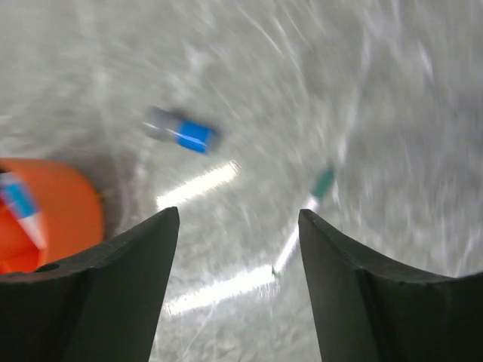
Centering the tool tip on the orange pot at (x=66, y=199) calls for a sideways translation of 0.175 meters to the left.
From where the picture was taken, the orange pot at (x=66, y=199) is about 0.291 meters away.
